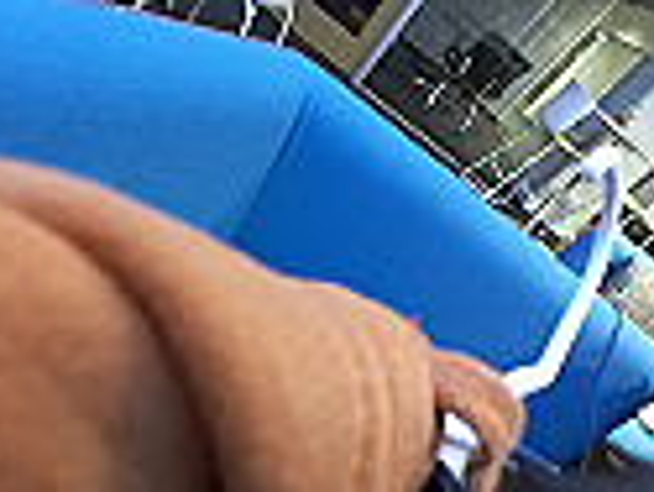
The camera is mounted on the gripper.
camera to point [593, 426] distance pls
~92.7 centimetres.
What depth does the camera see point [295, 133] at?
~74.1 centimetres.
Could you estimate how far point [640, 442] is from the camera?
~139.6 centimetres.
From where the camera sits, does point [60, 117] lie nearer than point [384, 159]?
Yes.
